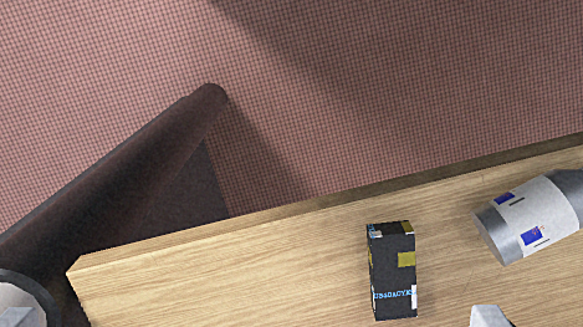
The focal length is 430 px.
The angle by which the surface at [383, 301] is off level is 0°.
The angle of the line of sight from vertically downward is 20°.
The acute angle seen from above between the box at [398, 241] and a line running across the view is 83°.
